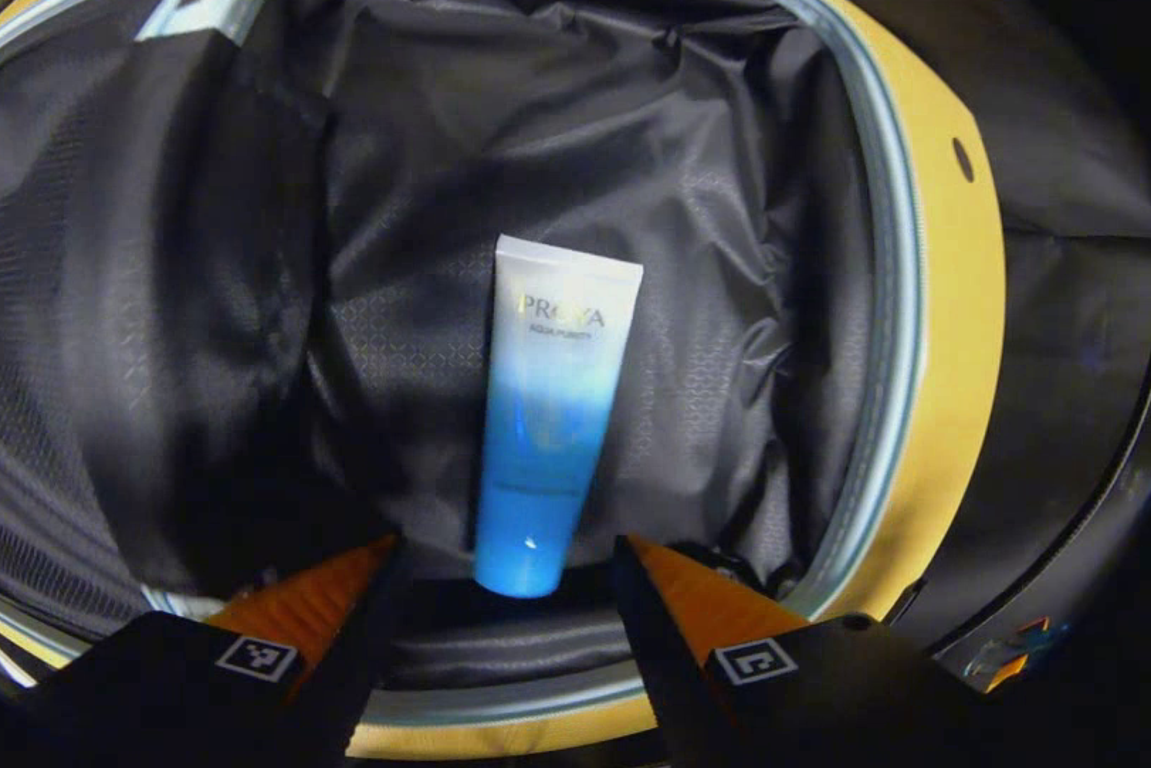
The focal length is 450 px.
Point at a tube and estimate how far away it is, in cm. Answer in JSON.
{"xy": [548, 440], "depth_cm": 13.6}
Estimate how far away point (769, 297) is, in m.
0.166
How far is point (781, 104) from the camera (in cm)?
14.1
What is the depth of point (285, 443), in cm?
12.2
